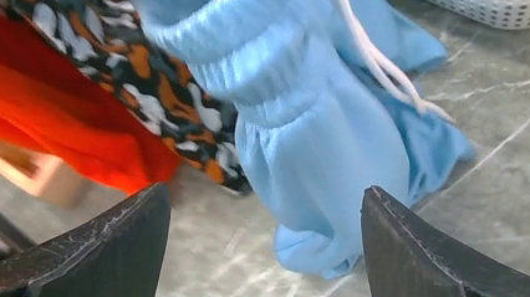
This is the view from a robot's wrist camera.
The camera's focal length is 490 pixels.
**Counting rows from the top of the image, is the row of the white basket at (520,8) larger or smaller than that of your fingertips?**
smaller

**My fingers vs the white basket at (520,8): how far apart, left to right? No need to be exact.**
right 22 cm

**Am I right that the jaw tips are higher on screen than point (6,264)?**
yes

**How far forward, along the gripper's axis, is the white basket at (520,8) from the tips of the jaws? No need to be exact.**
28 cm

